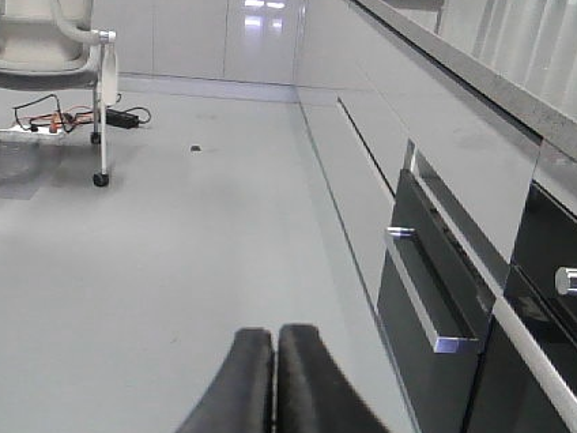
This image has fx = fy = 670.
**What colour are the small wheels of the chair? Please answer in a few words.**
The wheels are black.

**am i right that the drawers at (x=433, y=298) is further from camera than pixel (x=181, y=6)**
no

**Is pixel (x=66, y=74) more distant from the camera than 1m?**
yes

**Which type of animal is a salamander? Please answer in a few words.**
It is an amphibian.

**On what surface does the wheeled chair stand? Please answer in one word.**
Floor

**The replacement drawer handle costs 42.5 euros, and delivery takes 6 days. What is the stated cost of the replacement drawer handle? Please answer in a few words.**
42.5 euros

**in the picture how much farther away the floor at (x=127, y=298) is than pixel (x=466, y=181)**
about 0.76m

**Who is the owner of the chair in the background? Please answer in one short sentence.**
The photo does not show who owns the chair.

